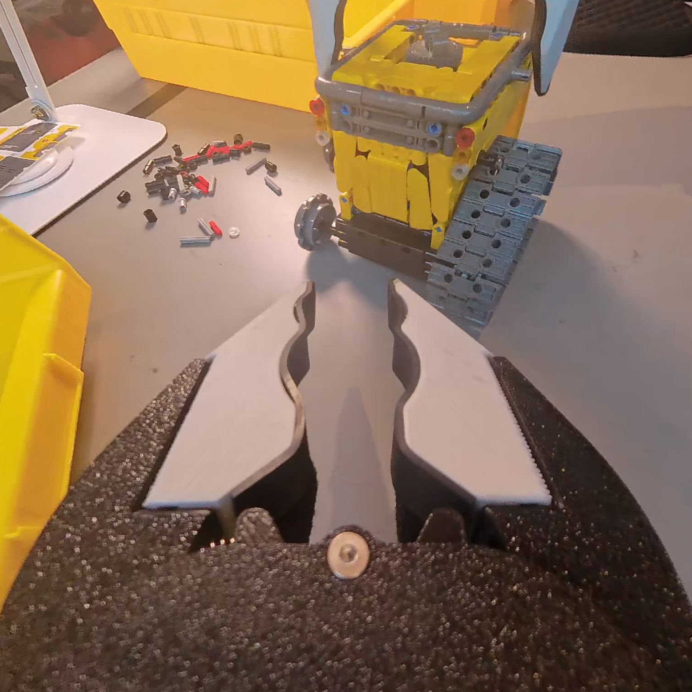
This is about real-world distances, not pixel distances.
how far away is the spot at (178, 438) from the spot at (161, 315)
19.7cm.
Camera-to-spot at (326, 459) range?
19.1cm.
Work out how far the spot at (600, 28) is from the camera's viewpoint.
38.5cm.
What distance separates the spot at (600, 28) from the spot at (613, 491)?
56.2cm.
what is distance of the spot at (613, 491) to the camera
6.5cm.
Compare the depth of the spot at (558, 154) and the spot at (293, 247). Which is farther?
The spot at (293, 247).
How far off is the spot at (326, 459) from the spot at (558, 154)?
20.2cm.
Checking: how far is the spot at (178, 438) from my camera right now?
7.6cm.
